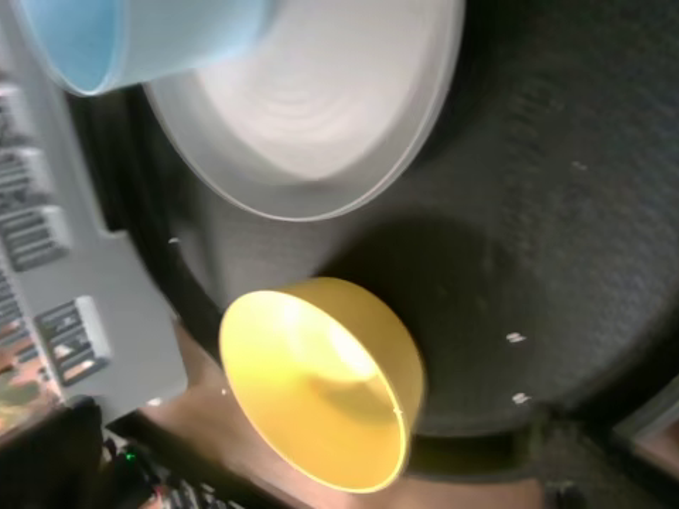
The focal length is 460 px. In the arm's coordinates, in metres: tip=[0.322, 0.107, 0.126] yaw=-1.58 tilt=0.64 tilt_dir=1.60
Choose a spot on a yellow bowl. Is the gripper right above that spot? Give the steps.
Yellow bowl: at (320, 355)
Where the gripper would land: (506, 225)
Error right in the picture ≈ -0.094 m
Error up in the picture ≈ -0.111 m
Picture right, in the arm's axes = (cos(yaw), sin(yaw)) = (cos(-1.58), sin(-1.58)) = (-0.009, -1.000)
Picture up, in the arm's axes = (-sin(yaw), cos(yaw)) = (1.000, -0.009)
Move = error right × picture right + error up × picture up = -0.094 × (-0.009, -1.000) + (-0.111) × (1.000, -0.009) = (-0.110, 0.095) m
Target = tip + move = (0.322, 0.107) + (-0.110, 0.095) = (0.212, 0.202) m
Distance to move = √((-0.110)² + 0.095²) = 0.145 m
Lined up (within 0.02 m)? 0.145 ≥ 0.02, so no
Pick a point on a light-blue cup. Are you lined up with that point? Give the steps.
Light-blue cup: at (181, 27)
Where the gripper would land: (506, 225)
Error right in the picture ≈ -0.119 m
Error up in the picture ≈ 0.074 m
Picture right, in the arm's axes = (cos(yaw), sin(yaw)) = (cos(-1.58), sin(-1.58)) = (-0.009, -1.000)
Picture up, in the arm's axes = (-sin(yaw), cos(yaw)) = (1.000, -0.009)
Move = error right × picture right + error up × picture up = -0.119 × (-0.009, -1.000) + 0.074 × (1.000, -0.009) = (0.075, 0.118) m
Target = tip + move = (0.322, 0.107) + (0.075, 0.118) = (0.397, 0.225) m
Distance to move = √(0.075² + 0.118²) = 0.140 m
Lined up (within 0.02 m)? 0.140 ≥ 0.02, so no
